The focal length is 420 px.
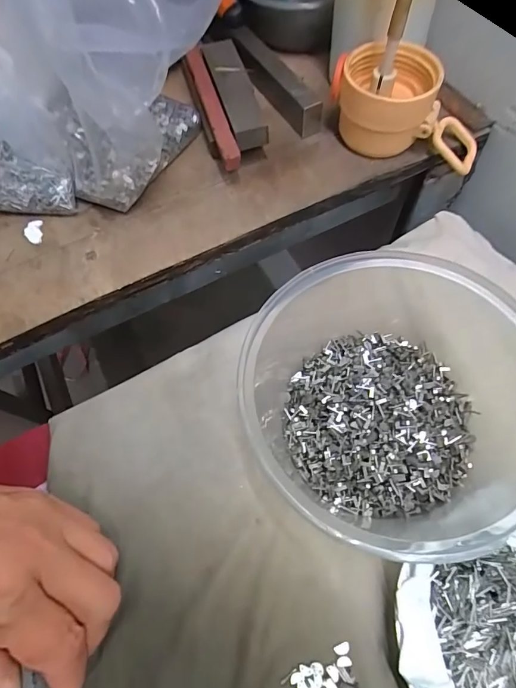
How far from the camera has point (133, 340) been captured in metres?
0.338

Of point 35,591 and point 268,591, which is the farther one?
point 268,591

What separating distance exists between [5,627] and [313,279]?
0.632 ft

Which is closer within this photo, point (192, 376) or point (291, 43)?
point (192, 376)

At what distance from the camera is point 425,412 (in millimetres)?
227

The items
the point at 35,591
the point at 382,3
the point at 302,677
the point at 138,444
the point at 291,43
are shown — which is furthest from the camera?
the point at 291,43

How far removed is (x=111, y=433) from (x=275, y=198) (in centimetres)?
19.2

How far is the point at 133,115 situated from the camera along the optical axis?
24.9cm

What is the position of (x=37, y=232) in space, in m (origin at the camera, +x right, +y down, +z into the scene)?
(-0.153, -0.078, 0.293)

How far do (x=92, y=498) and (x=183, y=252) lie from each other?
159 mm

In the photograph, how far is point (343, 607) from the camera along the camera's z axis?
0.206 m

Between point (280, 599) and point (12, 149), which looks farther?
point (12, 149)

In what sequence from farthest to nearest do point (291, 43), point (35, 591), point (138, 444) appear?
point (291, 43) > point (138, 444) > point (35, 591)

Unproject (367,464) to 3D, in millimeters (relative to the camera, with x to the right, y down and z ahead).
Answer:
(59, 64, 226)

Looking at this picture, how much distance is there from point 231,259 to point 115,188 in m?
0.098

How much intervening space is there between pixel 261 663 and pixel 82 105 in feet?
1.024

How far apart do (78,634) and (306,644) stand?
103mm

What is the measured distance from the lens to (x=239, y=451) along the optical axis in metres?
0.242

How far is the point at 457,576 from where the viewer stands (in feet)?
0.682

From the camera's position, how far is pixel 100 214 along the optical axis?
299 mm

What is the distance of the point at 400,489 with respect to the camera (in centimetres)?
22.1

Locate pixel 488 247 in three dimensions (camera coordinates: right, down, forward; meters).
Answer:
(0.176, -0.074, 0.321)

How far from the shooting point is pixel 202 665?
0.646 feet
